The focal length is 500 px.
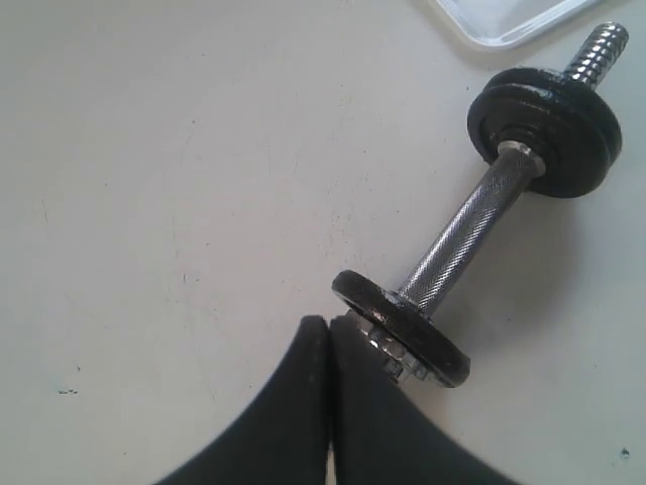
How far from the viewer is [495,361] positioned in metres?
0.310

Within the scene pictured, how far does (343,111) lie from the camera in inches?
16.18

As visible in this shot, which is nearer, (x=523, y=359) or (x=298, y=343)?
(x=298, y=343)

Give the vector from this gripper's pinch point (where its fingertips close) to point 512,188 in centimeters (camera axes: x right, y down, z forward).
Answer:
(11.3, -5.1, 18.0)

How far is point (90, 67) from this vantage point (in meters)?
0.476

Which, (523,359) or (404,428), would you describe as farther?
(523,359)

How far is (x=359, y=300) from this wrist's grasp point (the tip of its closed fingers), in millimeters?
135

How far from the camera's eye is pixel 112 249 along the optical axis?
1.283 ft

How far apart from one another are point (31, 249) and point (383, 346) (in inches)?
11.93

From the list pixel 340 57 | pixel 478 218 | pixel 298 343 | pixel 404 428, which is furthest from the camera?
pixel 340 57

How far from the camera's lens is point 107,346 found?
0.359m

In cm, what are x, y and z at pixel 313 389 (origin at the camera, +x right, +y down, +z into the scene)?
(-0.1, 2.9, 8.4)

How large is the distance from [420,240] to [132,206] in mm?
231

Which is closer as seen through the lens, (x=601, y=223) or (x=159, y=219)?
(x=601, y=223)

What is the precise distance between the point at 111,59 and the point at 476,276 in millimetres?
386

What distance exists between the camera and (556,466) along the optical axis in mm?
283

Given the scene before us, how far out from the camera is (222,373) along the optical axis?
33.9cm

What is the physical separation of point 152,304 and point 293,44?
0.256 meters

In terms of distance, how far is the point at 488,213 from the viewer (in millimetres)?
295

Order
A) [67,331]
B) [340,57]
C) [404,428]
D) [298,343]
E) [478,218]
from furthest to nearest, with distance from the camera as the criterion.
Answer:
[340,57], [67,331], [478,218], [298,343], [404,428]

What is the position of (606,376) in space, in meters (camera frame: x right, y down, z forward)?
(0.168, 0.092, 0.297)

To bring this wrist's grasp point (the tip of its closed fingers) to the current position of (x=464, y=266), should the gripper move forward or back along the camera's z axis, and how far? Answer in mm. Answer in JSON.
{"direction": "forward", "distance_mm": 173}

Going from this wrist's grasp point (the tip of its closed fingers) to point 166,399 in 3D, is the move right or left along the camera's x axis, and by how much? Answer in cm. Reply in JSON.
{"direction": "left", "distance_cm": 10.6}

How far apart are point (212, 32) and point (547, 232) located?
0.344 m

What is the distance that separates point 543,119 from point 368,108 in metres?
0.152

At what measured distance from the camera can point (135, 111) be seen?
17.55 inches

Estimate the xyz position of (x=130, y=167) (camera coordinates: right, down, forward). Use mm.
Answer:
(-161, -45, 421)
